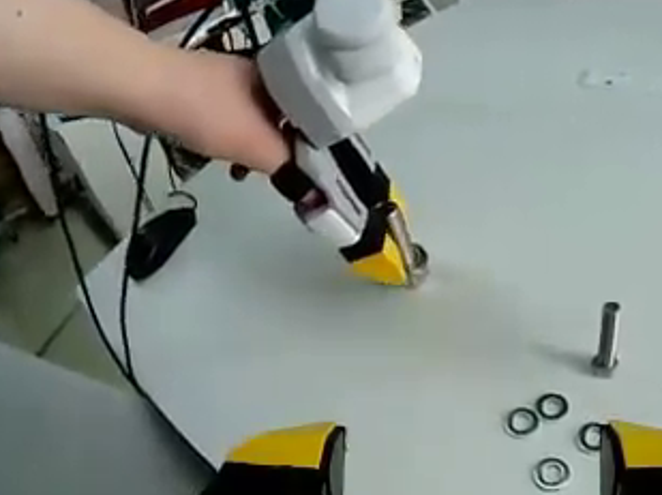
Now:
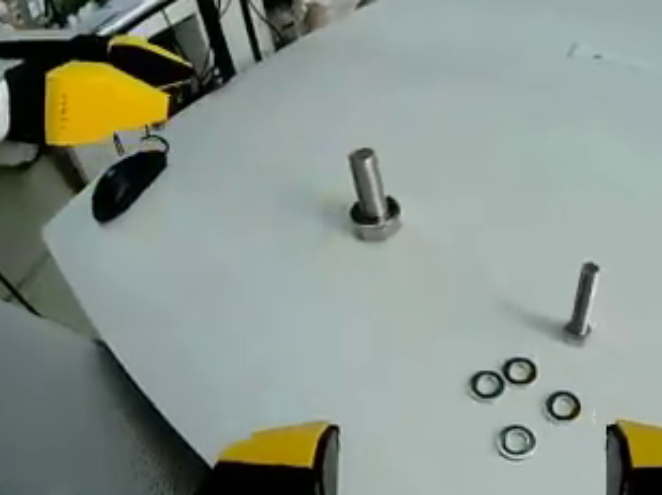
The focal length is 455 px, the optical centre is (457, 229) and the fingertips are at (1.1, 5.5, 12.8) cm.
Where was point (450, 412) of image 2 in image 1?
[485, 448]
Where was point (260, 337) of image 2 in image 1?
[299, 388]
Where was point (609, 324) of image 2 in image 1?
[633, 355]
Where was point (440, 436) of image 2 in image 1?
[477, 472]
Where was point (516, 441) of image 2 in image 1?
[551, 472]
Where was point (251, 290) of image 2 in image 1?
[288, 343]
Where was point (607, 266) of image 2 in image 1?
[627, 302]
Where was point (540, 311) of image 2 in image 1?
[568, 347]
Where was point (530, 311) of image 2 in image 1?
[557, 348]
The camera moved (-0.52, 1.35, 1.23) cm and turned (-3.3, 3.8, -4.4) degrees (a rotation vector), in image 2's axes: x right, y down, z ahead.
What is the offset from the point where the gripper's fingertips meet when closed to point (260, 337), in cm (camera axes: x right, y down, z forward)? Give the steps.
Match in image 1: (299, 388)
Lens distortion: too large to triangulate
Estimated depth ≈ 27.4 cm
Right of the camera ≈ -13.1 cm
Down from the camera ≈ 7.1 cm
From the fingertips = (right, down, depth) - fingertips = (-13.1, 7.1, 27.4) - (1.1, 5.5, 12.8) = (-14.2, 1.6, 14.6) cm
Between the fingers? no
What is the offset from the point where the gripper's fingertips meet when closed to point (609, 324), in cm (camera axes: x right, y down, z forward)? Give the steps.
Match in image 1: (633, 355)
Lens distortion: too large to triangulate
Estimated depth ≈ 26.5 cm
Right of the camera ≈ 9.3 cm
Down from the camera ≈ 5.9 cm
From the fingertips = (right, down, depth) - fingertips = (9.3, 5.9, 26.5) - (1.1, 5.5, 12.8) = (8.2, 0.4, 13.7) cm
Between the fingers? no
